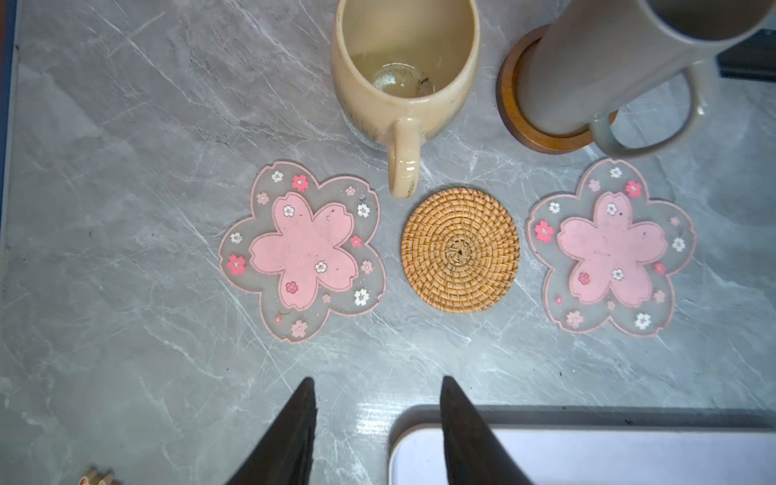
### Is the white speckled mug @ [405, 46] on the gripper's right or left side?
right

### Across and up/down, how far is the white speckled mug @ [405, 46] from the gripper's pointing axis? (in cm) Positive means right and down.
(+2.1, -11.9)

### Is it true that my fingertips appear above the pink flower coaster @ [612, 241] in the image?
no

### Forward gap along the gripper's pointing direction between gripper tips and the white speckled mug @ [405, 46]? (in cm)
20.0

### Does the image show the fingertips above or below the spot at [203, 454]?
above

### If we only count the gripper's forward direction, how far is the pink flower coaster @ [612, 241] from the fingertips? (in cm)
16.1

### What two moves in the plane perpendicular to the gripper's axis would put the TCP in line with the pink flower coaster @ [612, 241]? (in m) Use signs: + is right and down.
(+0.217, +0.028)

